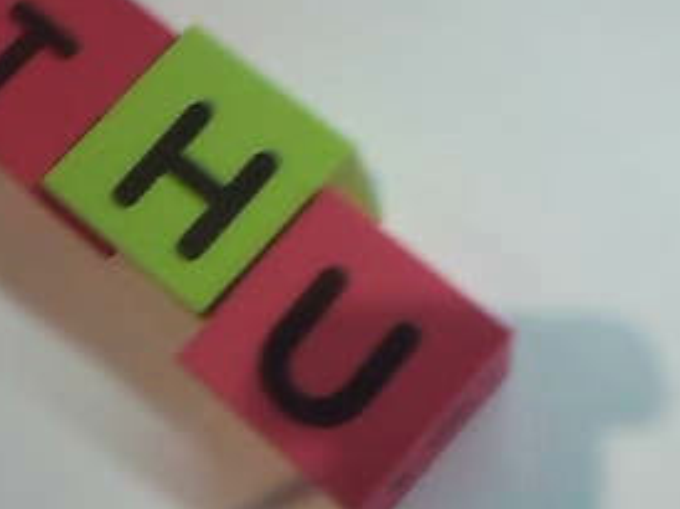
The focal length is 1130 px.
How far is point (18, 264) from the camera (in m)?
0.299
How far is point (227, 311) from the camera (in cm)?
23.5
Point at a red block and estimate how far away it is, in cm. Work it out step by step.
Location: (341, 348)
Endpoints: (273, 444), (425, 266)
Size in the image = sqrt((425 - 273)**2 + (444 - 266)**2) = 234 px
Real size ~ 4.8 cm
Distance from the camera = focal length * real size / size in the image = 1130 * 4.8 / 234 = 23.2 cm
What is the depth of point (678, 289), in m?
0.277
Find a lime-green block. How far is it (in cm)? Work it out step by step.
Location: (251, 120)
Endpoints: (129, 254), (284, 93)
Size in the image = sqrt((284 - 129)**2 + (254 - 93)**2) = 223 px
Real size ~ 4.9 cm
Distance from the camera = focal length * real size / size in the image = 1130 * 4.9 / 223 = 24.8 cm
